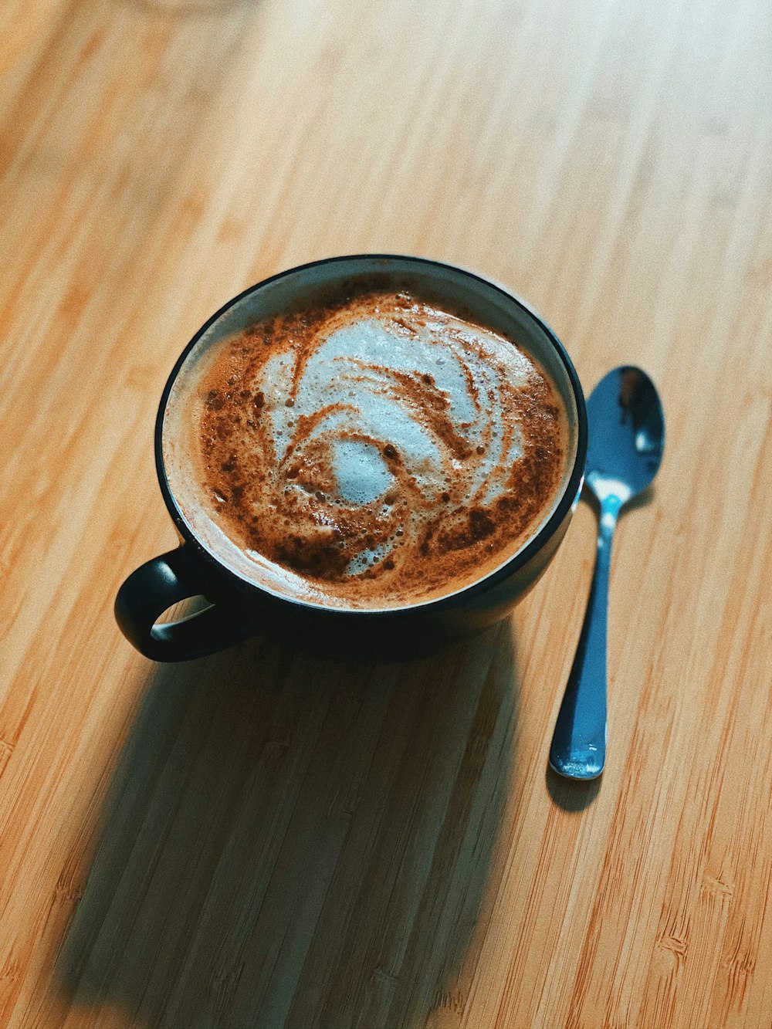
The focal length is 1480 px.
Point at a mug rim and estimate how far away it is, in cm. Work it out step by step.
Position in the image: (432, 602)
Edges: (157, 457), (584, 454)
Apparent size = √((584 - 157)² + (457 - 454)²) = 427 px
Real size ≈ 9.9 cm
Depth = focal length · real size / apparent size = 1480 · 9.9 / 427 = 34.3 cm
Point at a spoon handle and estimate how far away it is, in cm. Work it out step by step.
Position in the image: (589, 672)
Edges: (574, 777), (611, 495)
Apparent size = √((611 - 574)² + (777 - 495)²) = 284 px
Real size ≈ 7.4 cm
Depth = focal length · real size / apparent size = 1480 · 7.4 / 284 = 38.6 cm
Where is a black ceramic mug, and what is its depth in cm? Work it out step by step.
Position in the image: (330, 621)
Edges: (153, 658), (540, 321)
Apparent size = √((540 - 153)² + (658 - 321)²) = 513 px
Real size ≈ 12.2 cm
Depth = focal length · real size / apparent size = 1480 · 12.2 / 513 = 35.2 cm
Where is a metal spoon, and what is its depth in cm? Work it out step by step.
Position in the image: (611, 487)
Edges: (574, 777), (633, 370)
Apparent size = √((633 - 574)² + (777 - 370)²) = 411 px
Real size ≈ 11.6 cm
Depth = focal length · real size / apparent size = 1480 · 11.6 / 411 = 41.8 cm
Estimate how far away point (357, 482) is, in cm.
35.5
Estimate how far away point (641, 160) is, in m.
0.469
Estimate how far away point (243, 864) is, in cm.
36.9
